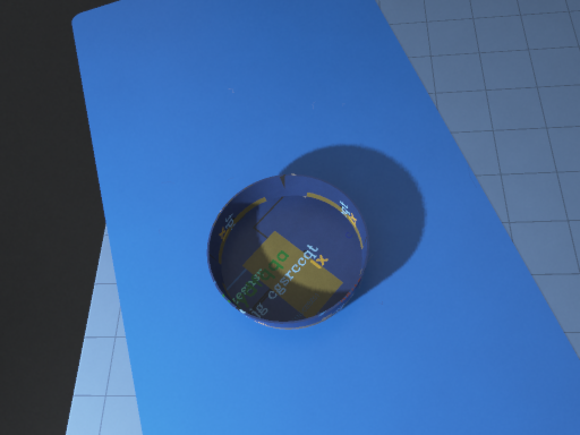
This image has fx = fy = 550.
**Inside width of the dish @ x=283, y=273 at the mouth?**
0.115 m

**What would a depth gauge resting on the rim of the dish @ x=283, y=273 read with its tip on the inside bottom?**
0.025 m

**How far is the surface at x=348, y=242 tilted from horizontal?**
0°

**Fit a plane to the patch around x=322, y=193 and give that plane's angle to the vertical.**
9°

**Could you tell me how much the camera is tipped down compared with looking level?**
62°

